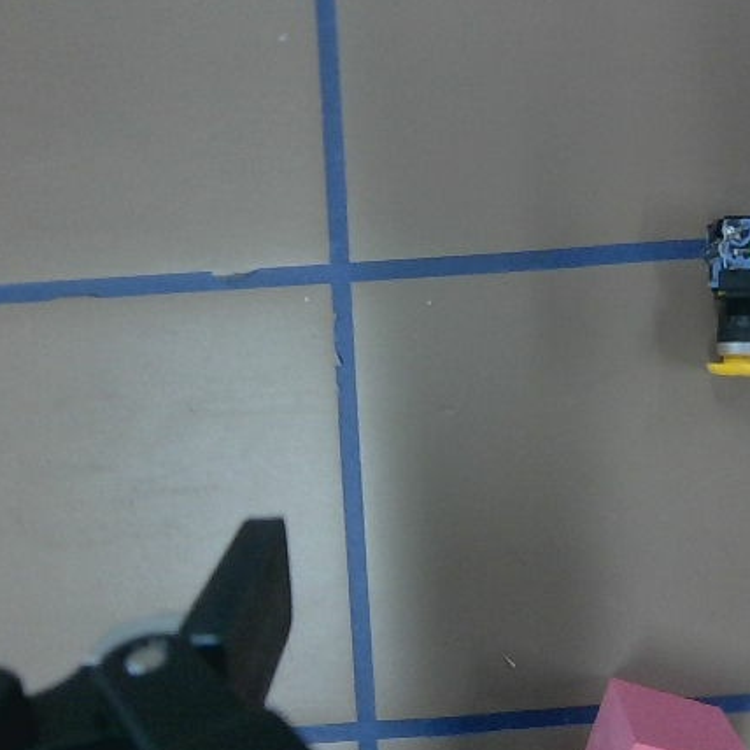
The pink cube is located 10.5 inches from the end effector's fingertips.
